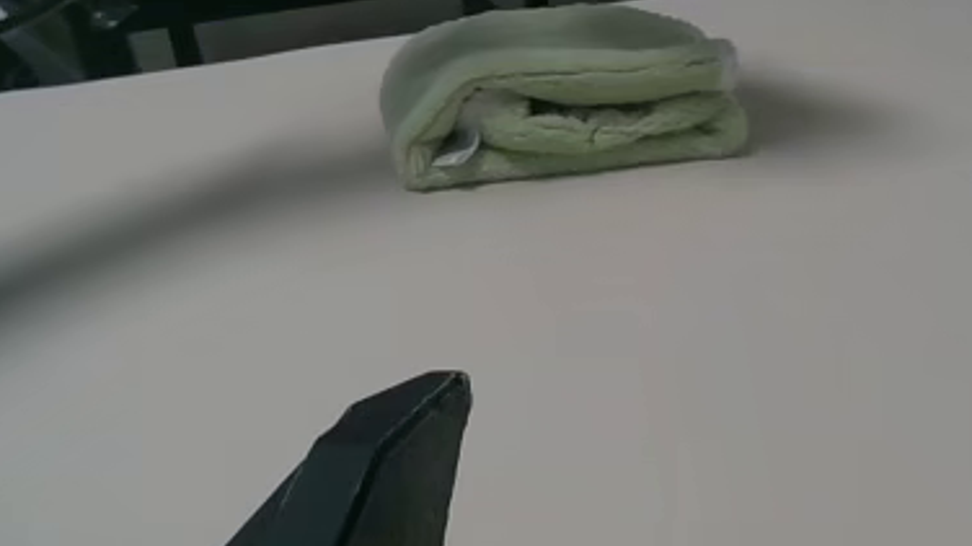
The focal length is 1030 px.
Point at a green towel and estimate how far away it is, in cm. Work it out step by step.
Pixel: (577, 89)
Edges: (384, 110), (734, 71)
Size in pixels = sqrt((734 - 384)^2 + (110 - 71)^2) = 352 px
Physical size: about 17.0 cm
Depth = focal length * physical size / size in pixels = 1030 * 17.0 / 352 = 49.7 cm
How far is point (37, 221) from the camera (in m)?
0.47
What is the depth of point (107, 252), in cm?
43.9
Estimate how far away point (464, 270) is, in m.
0.41
